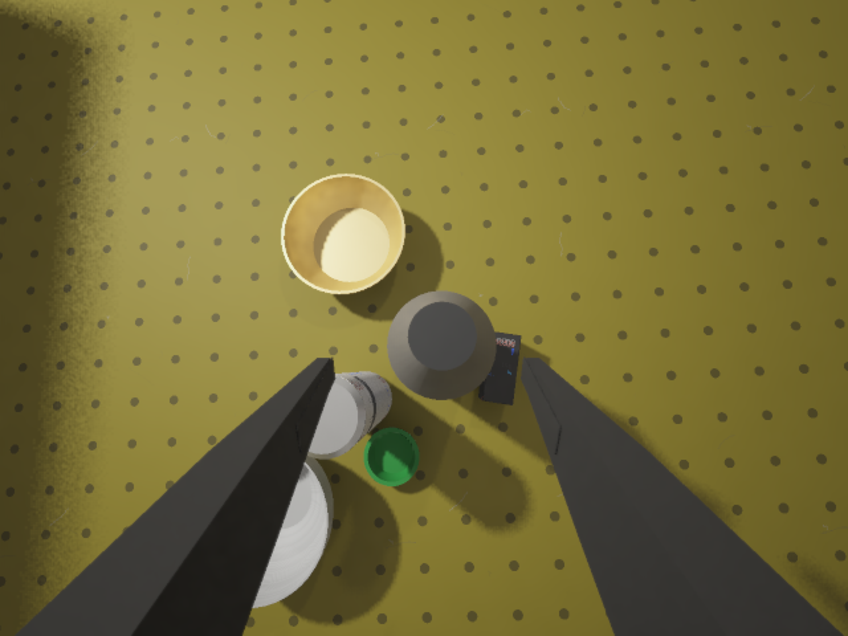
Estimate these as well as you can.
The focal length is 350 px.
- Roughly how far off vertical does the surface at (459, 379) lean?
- 26 deg
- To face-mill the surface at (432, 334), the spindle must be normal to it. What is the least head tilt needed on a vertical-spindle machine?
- 0 deg
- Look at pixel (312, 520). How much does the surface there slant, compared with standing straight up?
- 54 deg
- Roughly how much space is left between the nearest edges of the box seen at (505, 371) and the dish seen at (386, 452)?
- 7.3 cm
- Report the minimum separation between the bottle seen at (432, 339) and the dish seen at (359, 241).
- 5.4 cm
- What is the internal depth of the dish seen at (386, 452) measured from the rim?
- 1.4 cm
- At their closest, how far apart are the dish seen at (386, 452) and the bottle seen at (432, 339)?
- 4.8 cm
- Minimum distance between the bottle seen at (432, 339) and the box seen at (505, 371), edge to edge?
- 1.0 cm
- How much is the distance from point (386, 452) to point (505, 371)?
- 14.0 cm
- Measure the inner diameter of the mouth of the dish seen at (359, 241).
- 11.5 cm
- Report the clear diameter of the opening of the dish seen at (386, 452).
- 4.5 cm
